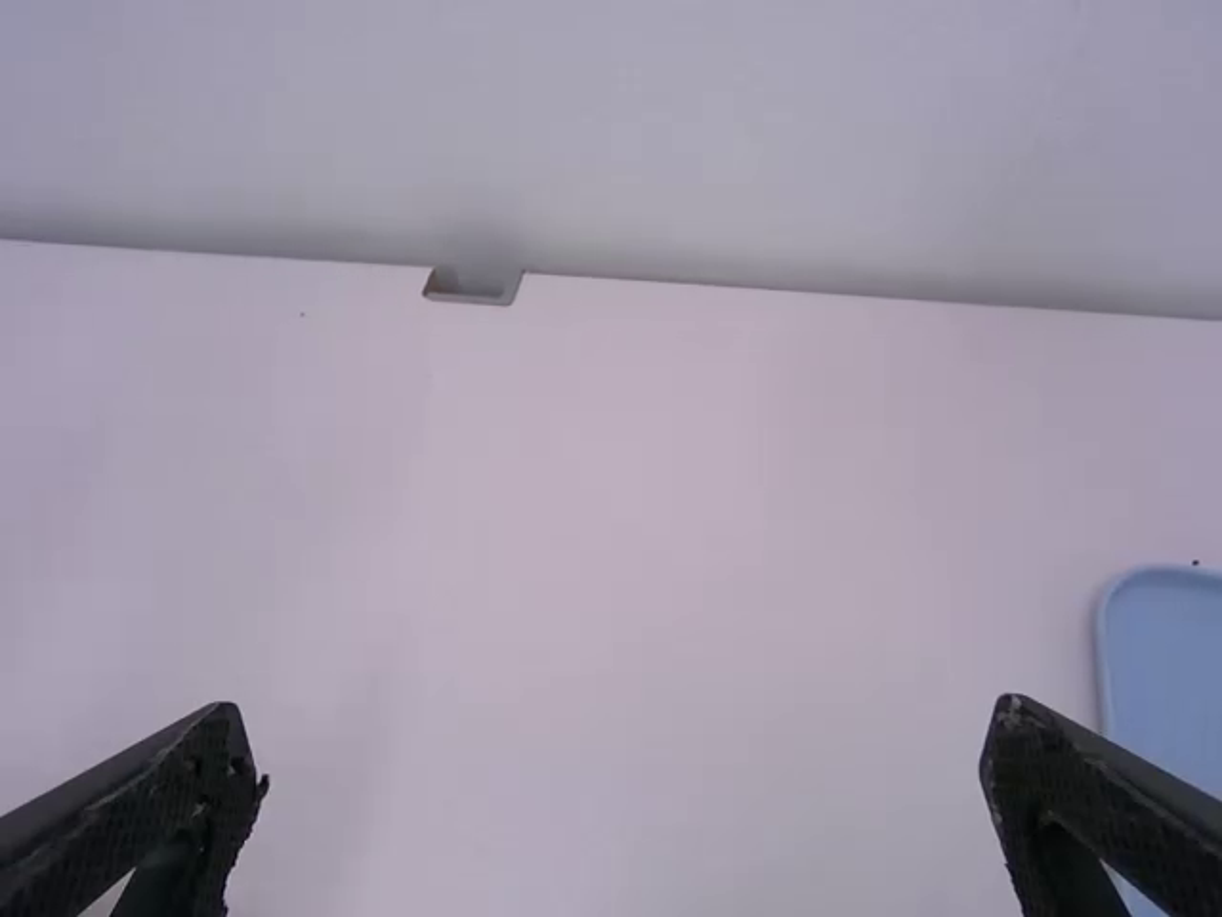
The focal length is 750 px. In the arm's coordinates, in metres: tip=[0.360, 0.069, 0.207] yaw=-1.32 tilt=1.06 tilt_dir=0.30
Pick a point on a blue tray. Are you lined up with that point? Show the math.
Blue tray: pixel (1171, 660)
Where the gripper would land if lowered vertically: (681, 905)
Offset right in the picture ≈ 0.220 m
Offset up in the picture ≈ 0.090 m
Picture right, in the arm's axes = (cos(yaw), sin(yaw)) = (cos(-1.32), sin(-1.32)) = (0.248, -0.969)
Picture up, in the arm's axes = (-sin(yaw), cos(yaw)) = (0.969, 0.248)
Move = offset right × picture right + offset up × picture up = 0.220 × (0.248, -0.969) + 0.090 × (0.969, 0.248) = (0.142, -0.191) m
New position = tip + move = (0.360, 0.069) + (0.142, -0.191) = (0.502, -0.122) m
Distance to move = √(0.142² + (-0.191)²) = 0.238 m
Lined up (within 0.02 m)? 0.238 ≥ 0.02, so no
